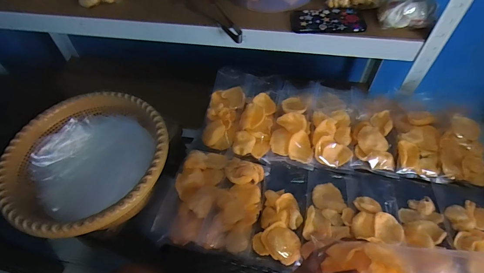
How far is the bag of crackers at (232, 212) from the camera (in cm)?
50.8
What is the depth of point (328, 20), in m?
0.593
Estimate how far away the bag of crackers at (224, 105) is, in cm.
62.1
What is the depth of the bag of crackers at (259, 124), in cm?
60.8
